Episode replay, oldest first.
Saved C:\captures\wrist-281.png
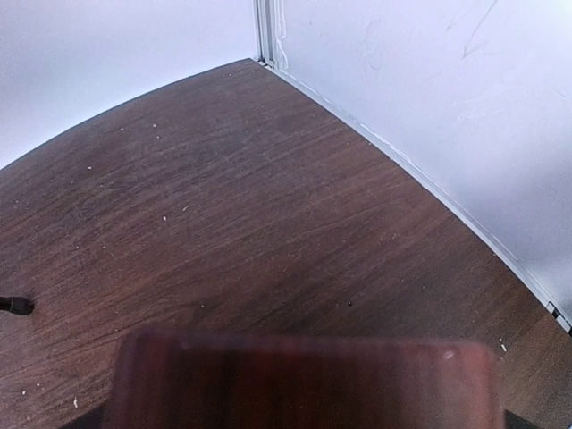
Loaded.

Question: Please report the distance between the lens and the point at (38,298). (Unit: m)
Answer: 0.228 m

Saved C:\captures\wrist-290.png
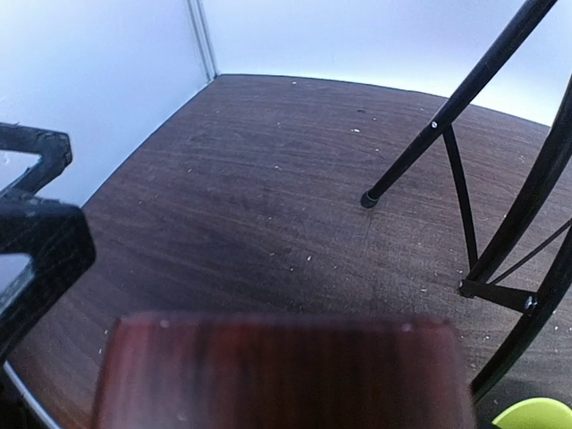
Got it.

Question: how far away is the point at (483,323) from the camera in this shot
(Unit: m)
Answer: 0.236 m

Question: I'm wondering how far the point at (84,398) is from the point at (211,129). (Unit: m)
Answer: 0.442 m

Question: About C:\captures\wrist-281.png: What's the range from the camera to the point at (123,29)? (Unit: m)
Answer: 0.398 m

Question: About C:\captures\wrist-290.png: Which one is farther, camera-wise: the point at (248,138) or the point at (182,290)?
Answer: the point at (248,138)

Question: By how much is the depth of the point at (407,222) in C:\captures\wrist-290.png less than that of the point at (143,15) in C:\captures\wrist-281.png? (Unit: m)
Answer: 0.075 m

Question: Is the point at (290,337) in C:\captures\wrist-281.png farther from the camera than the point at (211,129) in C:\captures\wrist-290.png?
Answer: nope

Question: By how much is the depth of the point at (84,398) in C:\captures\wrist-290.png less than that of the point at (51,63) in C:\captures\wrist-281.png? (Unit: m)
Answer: 0.136 m

